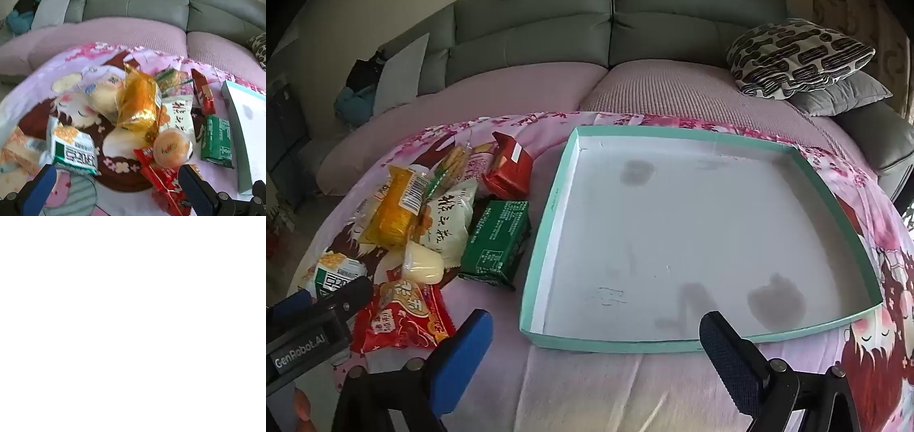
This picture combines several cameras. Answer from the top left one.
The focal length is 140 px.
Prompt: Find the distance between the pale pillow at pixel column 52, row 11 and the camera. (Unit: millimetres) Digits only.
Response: 865

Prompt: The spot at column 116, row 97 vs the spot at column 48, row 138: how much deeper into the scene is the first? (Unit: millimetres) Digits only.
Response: 68

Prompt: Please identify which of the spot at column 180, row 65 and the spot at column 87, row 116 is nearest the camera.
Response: spot at column 87, row 116

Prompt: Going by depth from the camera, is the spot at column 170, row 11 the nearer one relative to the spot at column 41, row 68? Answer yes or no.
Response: no

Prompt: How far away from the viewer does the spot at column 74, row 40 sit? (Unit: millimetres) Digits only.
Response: 543

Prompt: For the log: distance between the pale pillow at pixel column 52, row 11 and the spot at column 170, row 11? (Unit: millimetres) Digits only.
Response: 927

